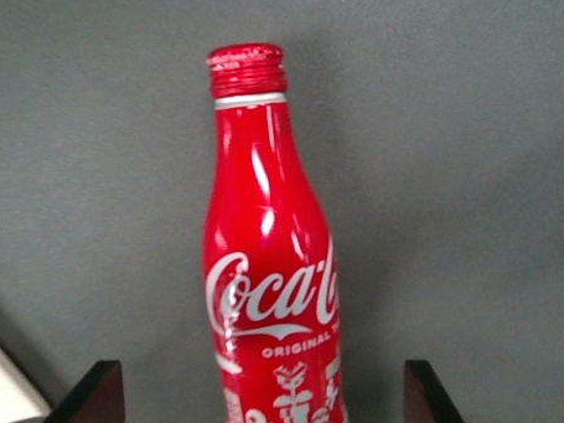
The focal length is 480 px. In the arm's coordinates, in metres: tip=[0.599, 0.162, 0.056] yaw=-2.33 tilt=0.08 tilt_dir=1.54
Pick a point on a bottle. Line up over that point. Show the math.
Bottle: at (268, 280)
Spot straight below the gripper: (263, 349)
Gap right in the picture ≈ 0.003 m
Gap up in the picture ≈ 0.026 m
Picture right, in the arm's axes = (cos(yaw), sin(yaw)) = (cos(-2.33), sin(-2.33)) = (-0.688, -0.725)
Picture up, in the arm's axes = (-sin(yaw), cos(yaw)) = (0.725, -0.688)
Move = gap right · picture right + gap up · picture up = 0.003 · (-0.688, -0.725) + 0.026 · (0.725, -0.688) = (0.017, -0.020) m
Target = tip + move = (0.599, 0.162) + (0.017, -0.020) = (0.616, 0.142) m
Length of the move = √(0.017² + (-0.020)²) = 0.026 m
Already lined up (within 0.02 m)? 0.026 ≥ 0.02, so no
